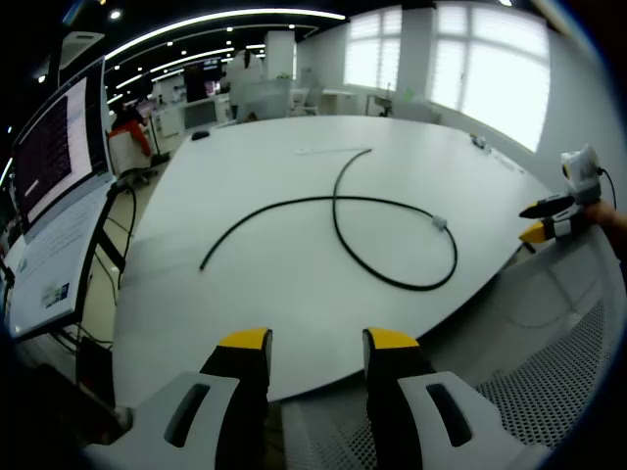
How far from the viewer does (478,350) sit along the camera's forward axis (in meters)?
0.188

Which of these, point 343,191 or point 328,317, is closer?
point 328,317

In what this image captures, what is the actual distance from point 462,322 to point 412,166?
1.669ft

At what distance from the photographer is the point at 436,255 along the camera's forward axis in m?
0.316

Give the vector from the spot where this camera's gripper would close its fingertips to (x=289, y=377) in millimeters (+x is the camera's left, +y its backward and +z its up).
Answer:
(32, -67, -90)

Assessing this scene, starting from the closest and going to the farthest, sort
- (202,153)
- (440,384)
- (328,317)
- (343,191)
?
(440,384)
(328,317)
(343,191)
(202,153)

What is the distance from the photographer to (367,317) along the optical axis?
237 mm

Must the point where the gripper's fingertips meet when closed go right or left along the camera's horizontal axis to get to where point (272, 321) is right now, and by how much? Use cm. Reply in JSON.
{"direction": "left", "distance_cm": 5.6}

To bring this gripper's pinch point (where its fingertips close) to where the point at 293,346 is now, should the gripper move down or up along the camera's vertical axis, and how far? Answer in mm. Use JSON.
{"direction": "down", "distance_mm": 63}

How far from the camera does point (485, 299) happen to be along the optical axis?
249mm

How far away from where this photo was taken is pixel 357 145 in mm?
683

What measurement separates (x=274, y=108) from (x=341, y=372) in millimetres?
1553

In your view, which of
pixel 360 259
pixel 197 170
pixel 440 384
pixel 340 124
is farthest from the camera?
pixel 340 124

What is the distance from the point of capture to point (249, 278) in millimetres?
273

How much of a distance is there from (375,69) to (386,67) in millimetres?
249

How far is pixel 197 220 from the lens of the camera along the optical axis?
358 millimetres

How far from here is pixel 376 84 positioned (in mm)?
2620

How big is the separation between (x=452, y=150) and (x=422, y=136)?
0.622ft

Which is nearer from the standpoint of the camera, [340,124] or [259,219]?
[259,219]

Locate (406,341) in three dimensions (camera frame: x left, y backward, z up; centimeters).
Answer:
(-4.4, -8.7, -5.1)

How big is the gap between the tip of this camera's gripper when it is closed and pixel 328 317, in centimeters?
12.8

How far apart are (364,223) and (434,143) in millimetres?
860

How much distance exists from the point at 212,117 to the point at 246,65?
0.736 m

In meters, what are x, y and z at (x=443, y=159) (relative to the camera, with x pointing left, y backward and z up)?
(-0.525, -0.700, 0.325)

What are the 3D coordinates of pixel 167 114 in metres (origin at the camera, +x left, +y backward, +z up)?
(3.285, -3.058, 2.714)

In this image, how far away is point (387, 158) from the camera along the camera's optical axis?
0.613 metres

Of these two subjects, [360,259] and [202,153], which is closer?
[360,259]
